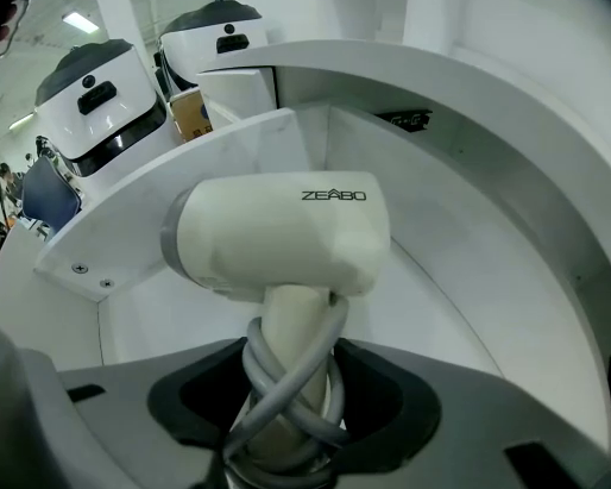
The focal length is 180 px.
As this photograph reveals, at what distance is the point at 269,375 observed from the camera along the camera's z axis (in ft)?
0.218

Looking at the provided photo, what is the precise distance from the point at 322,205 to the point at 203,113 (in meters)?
0.712

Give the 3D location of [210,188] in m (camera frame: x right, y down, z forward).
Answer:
(-0.051, -0.031, 0.087)

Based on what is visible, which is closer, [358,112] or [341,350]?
[341,350]

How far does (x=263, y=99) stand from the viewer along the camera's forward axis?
13.4 cm

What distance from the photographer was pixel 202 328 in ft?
0.362

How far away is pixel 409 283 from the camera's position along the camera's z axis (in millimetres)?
131

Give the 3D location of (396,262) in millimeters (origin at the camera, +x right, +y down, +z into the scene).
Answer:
(75, 14, 141)

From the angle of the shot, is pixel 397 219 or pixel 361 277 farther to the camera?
pixel 397 219

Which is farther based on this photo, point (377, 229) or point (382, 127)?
point (382, 127)

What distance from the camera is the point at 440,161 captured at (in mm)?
84

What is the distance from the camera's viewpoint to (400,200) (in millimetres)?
123

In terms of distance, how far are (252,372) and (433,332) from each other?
0.419 ft

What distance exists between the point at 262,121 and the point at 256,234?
9.1cm

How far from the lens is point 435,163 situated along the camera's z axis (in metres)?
0.087

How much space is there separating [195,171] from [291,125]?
0.080 m

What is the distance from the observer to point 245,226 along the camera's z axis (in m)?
0.078

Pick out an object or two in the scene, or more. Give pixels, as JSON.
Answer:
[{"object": "grey cord", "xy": [294, 394]}]
